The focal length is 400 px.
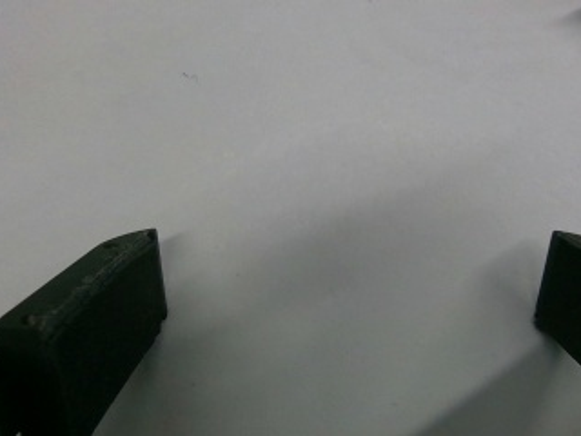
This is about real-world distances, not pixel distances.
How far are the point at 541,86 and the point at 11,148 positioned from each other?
0.18 m

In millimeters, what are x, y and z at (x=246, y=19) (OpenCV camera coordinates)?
(-17, -76, 151)

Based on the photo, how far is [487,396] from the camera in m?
0.09

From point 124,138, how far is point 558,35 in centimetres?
15.7

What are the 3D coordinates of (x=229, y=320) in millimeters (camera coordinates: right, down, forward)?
(-15, 26, 103)

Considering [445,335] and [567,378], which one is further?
[445,335]

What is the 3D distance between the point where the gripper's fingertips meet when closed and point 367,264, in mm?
9

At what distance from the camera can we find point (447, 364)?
94 mm

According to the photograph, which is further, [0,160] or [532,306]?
[0,160]

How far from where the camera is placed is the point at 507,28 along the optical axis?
14.0cm

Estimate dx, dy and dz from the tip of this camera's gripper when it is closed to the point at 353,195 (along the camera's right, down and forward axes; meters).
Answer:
(0.001, -0.014, 0.002)

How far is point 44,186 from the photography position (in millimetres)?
125

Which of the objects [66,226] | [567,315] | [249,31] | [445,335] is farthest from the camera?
[249,31]

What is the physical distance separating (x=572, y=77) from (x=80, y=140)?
0.544 ft

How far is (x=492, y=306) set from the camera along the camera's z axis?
98 millimetres

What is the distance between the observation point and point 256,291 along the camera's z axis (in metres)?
0.11

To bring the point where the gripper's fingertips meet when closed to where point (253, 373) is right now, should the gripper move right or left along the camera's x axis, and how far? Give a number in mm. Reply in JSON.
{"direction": "left", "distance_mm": 26}

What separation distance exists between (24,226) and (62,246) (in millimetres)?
15

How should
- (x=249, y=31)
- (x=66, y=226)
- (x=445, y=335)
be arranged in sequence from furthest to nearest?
1. (x=249, y=31)
2. (x=66, y=226)
3. (x=445, y=335)

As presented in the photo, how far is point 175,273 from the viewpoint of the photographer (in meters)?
0.11

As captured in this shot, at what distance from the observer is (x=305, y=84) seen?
0.13 m

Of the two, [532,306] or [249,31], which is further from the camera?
[249,31]

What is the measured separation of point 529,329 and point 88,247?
11.7cm

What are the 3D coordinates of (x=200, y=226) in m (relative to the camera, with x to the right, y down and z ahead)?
(-0.025, 0.002, 0.115)

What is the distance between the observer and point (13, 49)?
15.3 cm

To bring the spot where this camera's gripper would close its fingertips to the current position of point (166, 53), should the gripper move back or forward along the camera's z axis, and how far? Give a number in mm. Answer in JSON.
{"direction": "forward", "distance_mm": 33}

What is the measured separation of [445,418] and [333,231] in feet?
0.18
